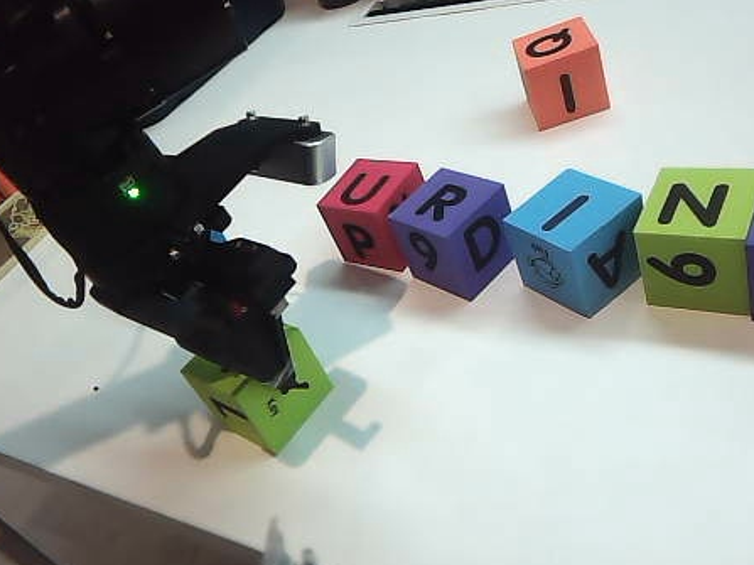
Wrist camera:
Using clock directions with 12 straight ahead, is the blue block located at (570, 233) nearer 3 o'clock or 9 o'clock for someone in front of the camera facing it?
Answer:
9 o'clock
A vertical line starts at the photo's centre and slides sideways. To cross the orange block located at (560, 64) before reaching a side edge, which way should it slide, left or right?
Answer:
Right
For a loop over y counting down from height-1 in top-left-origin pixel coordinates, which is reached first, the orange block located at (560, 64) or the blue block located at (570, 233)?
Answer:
The blue block
